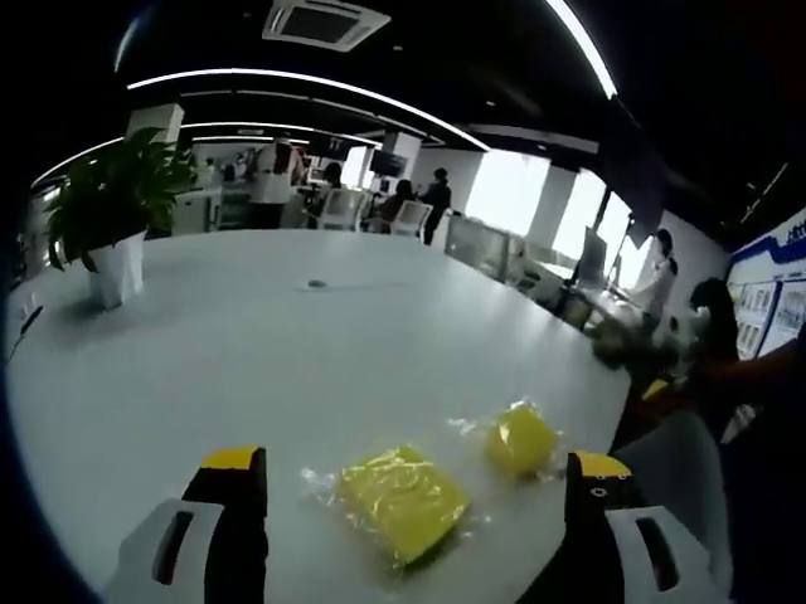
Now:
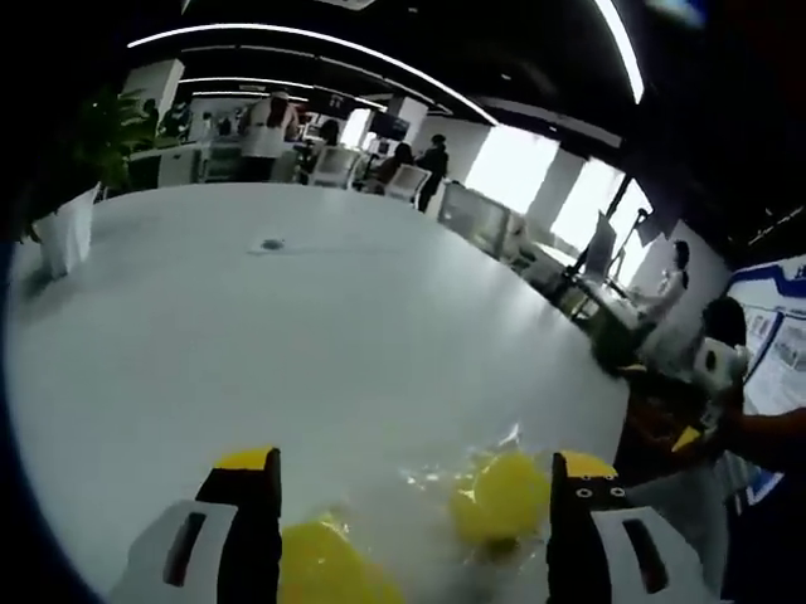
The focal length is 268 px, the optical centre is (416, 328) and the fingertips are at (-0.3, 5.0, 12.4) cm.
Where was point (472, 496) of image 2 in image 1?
[494, 440]
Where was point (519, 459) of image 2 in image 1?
[530, 416]
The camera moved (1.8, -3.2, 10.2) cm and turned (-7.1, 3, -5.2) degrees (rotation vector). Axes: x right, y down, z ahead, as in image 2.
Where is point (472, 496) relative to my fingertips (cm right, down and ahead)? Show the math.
Match in image 1: (494, 440)
Lens distortion: too large to triangulate
Depth by eye: about 16.3 cm
Right of the camera: about 4.1 cm
Down from the camera: about 12.1 cm
Offset = (right, down, depth) - fingertips = (4.1, 12.1, 16.3) - (-0.3, 5.0, 12.4) = (4.4, 7.1, 3.9) cm
Between the fingers? no
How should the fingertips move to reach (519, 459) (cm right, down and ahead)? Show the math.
Match in image 1: (530, 416)
Lens distortion: too large to triangulate
Depth by eye: about 19.0 cm
Right of the camera: about 8.5 cm
Down from the camera: about 10.8 cm
Offset = (right, down, depth) - fingertips = (8.5, 10.8, 19.0) - (-0.3, 5.0, 12.4) = (8.8, 5.8, 6.6) cm
Between the fingers? no
